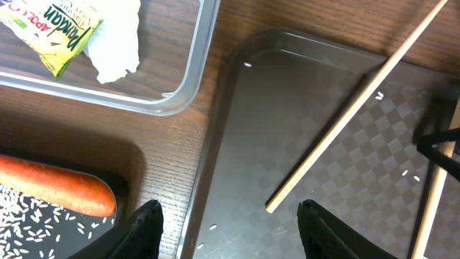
### Which way to the white tissue at x=111, y=49 from the tool tip, left or right?
left

### up or down, end-effector frame, gripper line to the white tissue at x=111, y=49, how far
(Unit: cm) Use signs: + is up.
4.9

### What's the approach-axis offset to the white tissue at x=111, y=49 from the fingertips in cm?
12.3

